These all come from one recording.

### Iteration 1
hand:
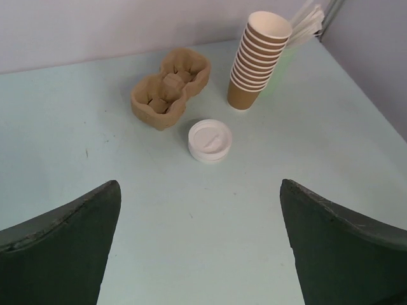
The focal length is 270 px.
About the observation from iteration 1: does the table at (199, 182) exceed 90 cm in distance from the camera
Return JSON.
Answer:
{"value": false}

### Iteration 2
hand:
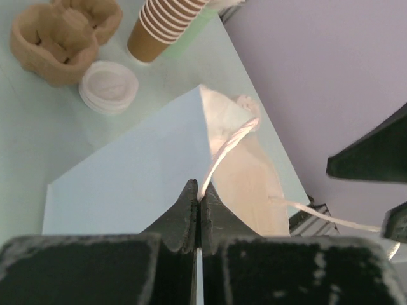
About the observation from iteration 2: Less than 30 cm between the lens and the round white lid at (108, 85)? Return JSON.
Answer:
{"value": false}
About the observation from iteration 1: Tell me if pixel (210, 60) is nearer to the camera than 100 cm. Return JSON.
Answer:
{"value": true}

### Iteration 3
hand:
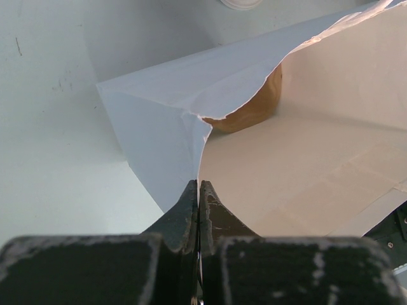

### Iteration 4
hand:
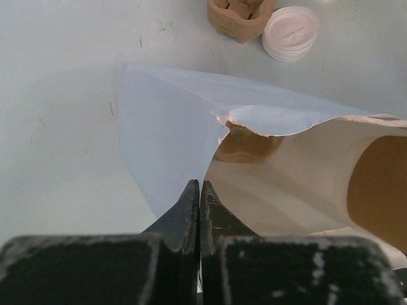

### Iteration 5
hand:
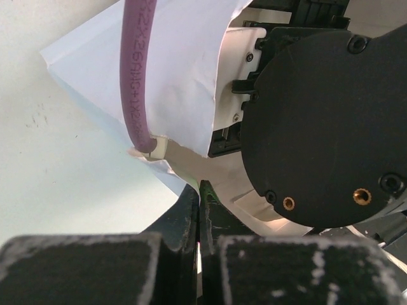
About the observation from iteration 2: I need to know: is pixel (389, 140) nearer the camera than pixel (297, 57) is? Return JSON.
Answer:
{"value": true}
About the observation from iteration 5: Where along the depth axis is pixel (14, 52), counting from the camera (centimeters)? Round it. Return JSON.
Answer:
{"value_cm": 34}
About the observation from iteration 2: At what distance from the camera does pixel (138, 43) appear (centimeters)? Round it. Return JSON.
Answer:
{"value_cm": 55}
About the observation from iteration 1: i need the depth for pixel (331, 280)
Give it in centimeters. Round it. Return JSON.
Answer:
{"value_cm": 9}
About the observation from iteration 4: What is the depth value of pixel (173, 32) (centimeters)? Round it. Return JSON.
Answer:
{"value_cm": 51}
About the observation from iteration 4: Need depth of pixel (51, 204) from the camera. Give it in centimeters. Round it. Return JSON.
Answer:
{"value_cm": 42}
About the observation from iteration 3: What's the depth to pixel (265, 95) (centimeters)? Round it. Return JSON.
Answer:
{"value_cm": 36}
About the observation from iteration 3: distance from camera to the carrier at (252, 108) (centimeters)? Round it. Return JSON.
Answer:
{"value_cm": 36}
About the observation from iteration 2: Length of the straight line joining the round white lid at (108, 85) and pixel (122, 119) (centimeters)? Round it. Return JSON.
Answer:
{"value_cm": 7}
